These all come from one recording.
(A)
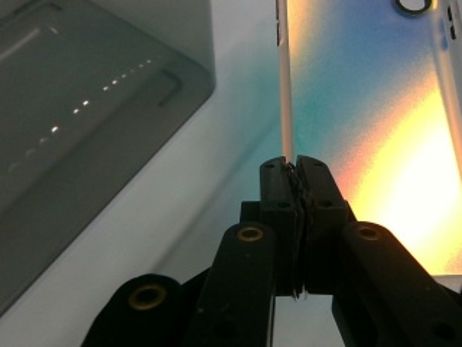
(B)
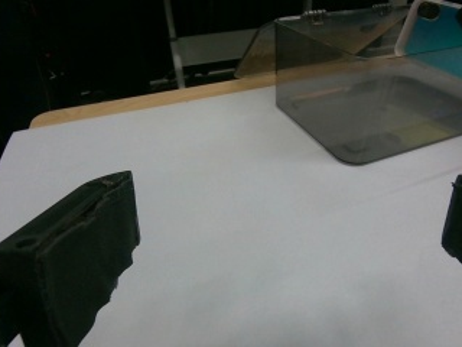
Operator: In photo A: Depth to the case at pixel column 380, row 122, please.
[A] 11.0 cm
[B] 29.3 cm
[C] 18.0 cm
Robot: A
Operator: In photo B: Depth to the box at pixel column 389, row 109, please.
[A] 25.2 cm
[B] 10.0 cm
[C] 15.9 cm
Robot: A
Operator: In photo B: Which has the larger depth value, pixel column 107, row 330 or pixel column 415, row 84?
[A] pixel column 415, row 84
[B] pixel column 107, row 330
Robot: A
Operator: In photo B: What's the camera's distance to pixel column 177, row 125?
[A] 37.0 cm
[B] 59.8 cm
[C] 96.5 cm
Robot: A
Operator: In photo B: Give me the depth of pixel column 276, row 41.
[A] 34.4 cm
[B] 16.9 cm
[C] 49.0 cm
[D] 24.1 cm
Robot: A
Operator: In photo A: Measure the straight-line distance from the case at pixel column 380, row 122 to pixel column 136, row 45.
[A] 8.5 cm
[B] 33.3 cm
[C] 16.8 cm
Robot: C
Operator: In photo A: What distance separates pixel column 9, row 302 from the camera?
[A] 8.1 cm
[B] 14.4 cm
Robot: B
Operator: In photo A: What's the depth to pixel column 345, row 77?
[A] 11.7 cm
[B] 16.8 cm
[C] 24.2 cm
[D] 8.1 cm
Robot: A
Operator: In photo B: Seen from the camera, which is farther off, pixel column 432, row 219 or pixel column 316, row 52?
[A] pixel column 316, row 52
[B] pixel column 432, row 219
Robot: A
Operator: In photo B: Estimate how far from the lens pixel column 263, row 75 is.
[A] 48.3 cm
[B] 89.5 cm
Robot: A
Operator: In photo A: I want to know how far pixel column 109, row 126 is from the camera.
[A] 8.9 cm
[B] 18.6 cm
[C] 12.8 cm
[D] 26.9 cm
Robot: B
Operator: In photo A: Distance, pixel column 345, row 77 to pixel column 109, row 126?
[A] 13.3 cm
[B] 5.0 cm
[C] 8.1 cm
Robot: A
